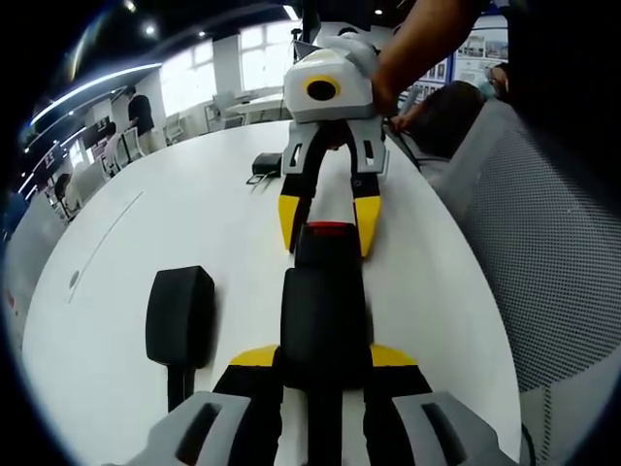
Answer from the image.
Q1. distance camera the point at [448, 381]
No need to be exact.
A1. 0.10m

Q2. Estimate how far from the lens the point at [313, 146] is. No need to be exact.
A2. 0.18m

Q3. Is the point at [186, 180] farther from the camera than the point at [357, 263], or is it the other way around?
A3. the point at [186, 180]

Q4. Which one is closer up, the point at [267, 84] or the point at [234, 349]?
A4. the point at [234, 349]

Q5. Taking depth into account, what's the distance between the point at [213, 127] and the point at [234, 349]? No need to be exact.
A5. 4.79m

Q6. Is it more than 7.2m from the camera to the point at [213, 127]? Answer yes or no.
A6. no

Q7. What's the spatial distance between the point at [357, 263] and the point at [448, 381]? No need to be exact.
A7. 0.11m

